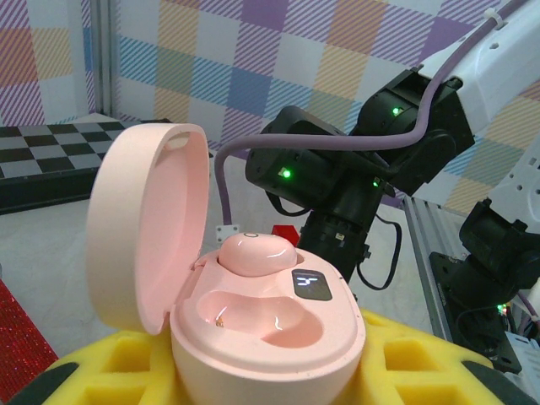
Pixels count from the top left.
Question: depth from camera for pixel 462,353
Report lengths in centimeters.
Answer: 6.7 cm

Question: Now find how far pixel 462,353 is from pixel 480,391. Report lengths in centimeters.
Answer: 1.2 cm

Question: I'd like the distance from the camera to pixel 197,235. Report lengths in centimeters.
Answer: 11.1 cm

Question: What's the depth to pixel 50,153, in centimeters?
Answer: 47.5 cm

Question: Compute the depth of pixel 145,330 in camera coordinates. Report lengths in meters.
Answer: 0.065 m

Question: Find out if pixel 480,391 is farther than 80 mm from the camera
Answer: no

